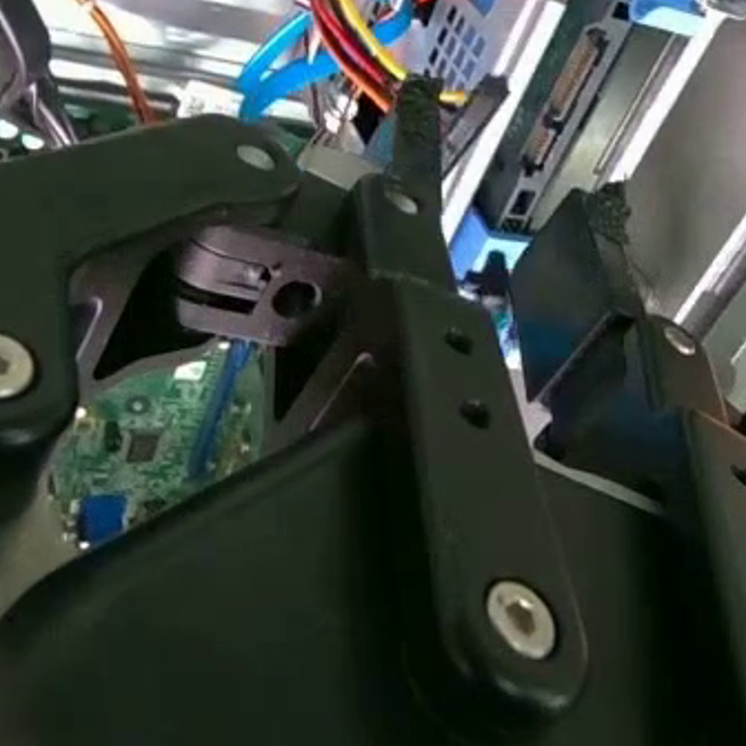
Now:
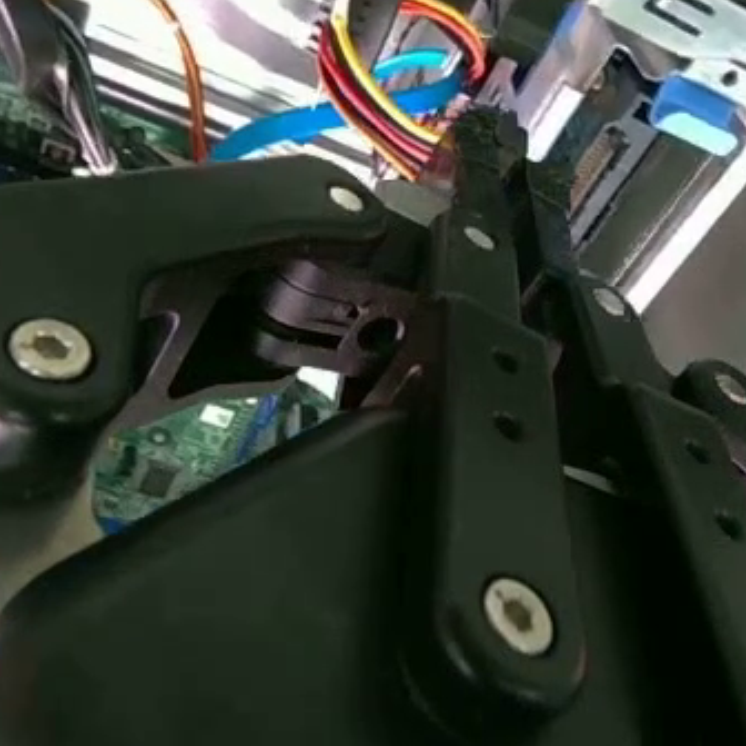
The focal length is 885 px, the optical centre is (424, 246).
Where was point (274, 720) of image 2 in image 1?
on the gripper
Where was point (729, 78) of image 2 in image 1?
out of view
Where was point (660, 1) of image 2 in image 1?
out of view
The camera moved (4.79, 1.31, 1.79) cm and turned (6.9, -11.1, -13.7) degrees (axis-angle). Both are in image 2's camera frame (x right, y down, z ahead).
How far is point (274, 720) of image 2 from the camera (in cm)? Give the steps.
In image 1: it moves with the camera, so can't triangulate
Depth ~ 5.7 cm
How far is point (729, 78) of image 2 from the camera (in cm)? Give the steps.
In image 1: out of view, so can't triangulate
Depth ~ 16.7 cm
